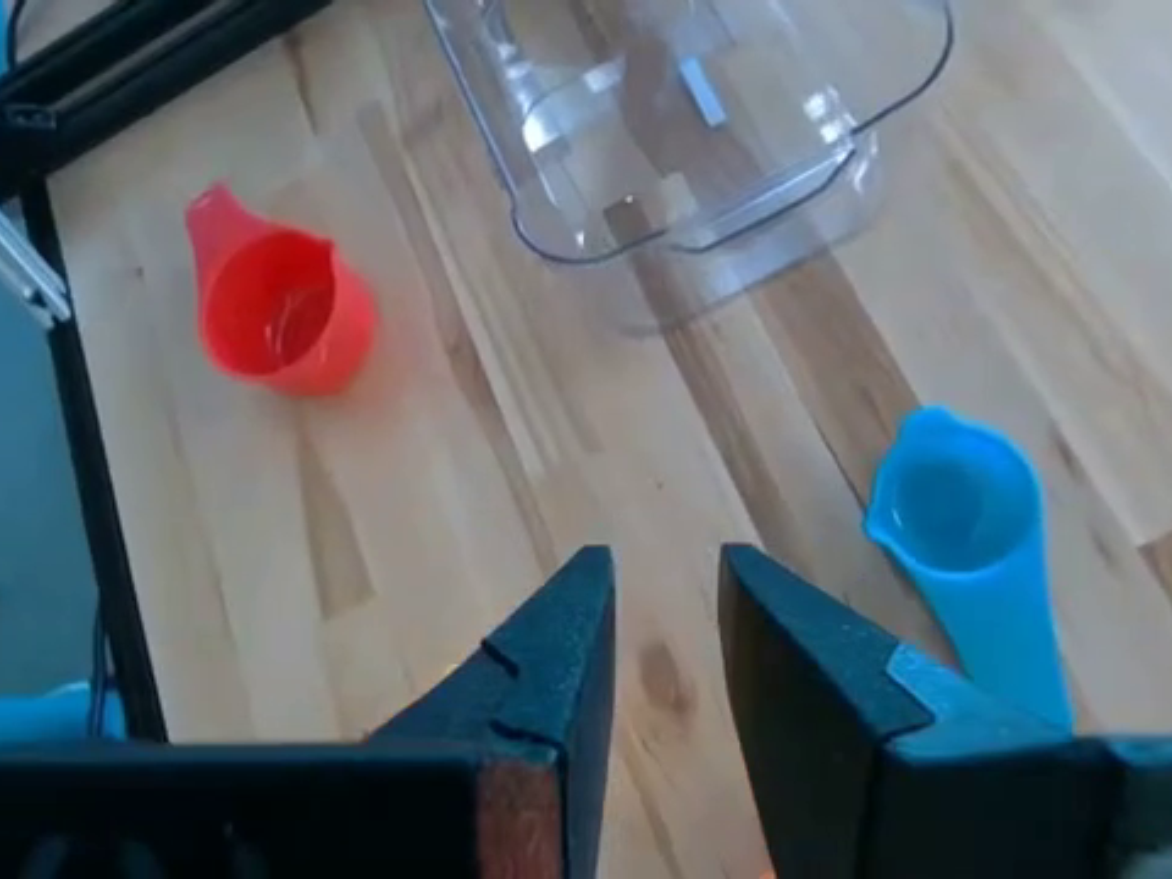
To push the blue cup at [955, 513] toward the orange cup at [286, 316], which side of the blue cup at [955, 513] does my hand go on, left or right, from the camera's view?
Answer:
Right
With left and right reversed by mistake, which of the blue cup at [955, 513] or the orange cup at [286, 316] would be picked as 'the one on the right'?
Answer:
The orange cup
